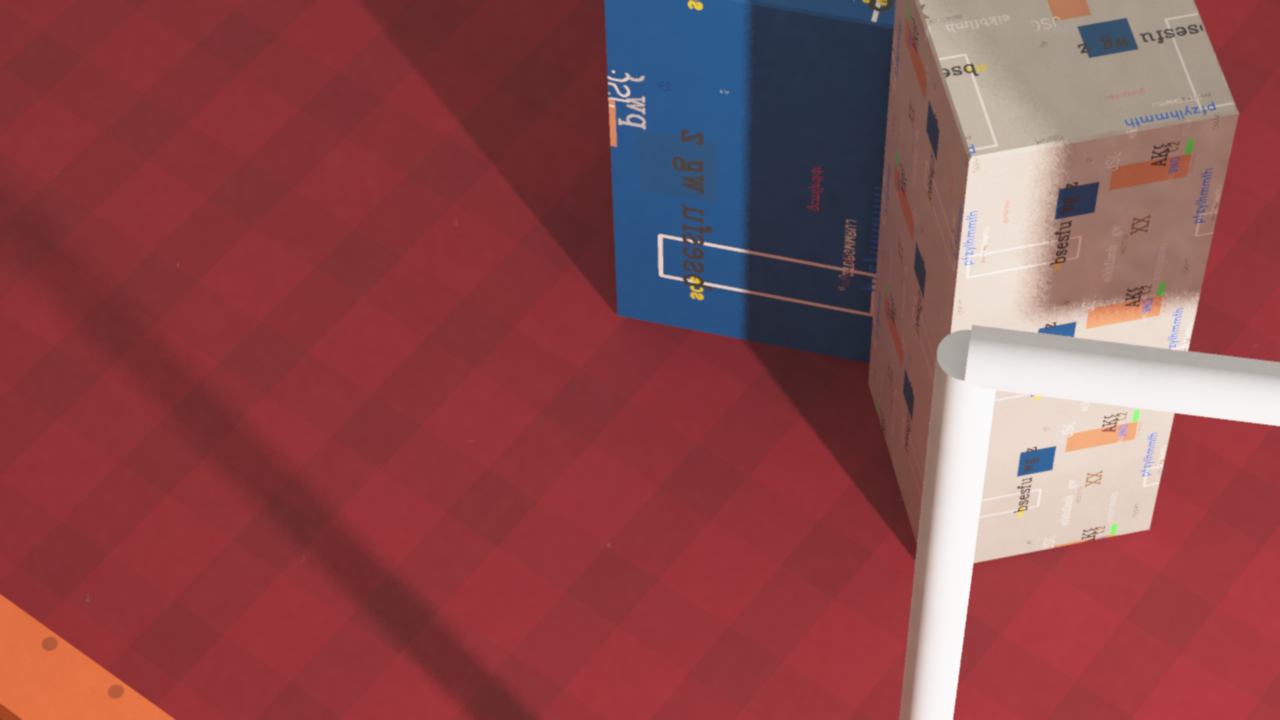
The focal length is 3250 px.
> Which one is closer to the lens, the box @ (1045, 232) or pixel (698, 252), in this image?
the box @ (1045, 232)
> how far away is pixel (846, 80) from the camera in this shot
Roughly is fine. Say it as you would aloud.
ninety-one centimetres
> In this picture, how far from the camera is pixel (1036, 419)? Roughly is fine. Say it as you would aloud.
ninety-two centimetres
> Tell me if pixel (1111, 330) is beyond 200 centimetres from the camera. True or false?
false
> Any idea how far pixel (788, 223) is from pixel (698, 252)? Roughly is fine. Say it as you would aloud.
four centimetres
